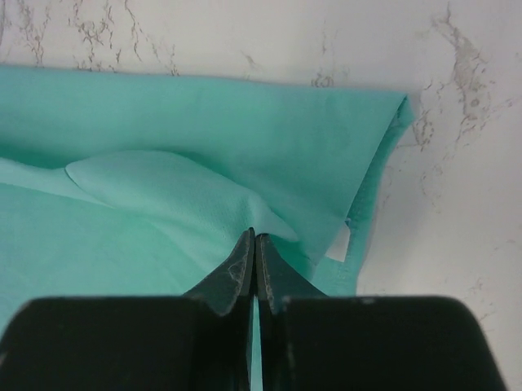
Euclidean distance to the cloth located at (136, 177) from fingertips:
10.0 centimeters
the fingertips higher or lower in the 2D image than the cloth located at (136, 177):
lower
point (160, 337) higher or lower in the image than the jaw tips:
lower
